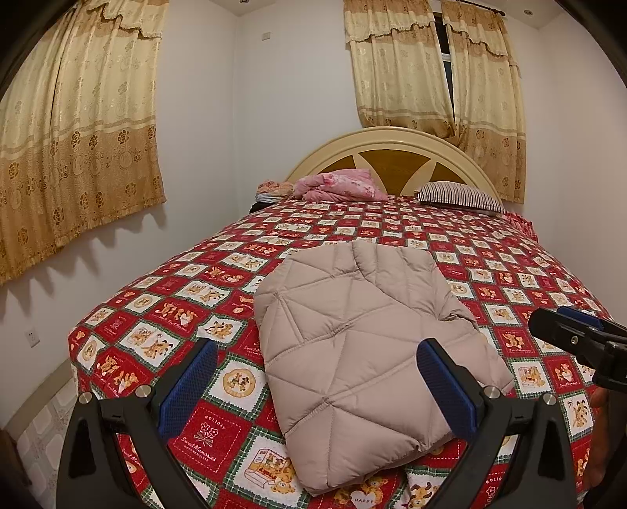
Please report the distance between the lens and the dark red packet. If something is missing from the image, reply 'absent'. absent
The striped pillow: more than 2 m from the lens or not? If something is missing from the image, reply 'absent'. No
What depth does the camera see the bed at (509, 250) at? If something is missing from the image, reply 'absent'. About 0.70 m
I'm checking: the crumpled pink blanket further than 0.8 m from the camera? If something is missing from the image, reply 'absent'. Yes
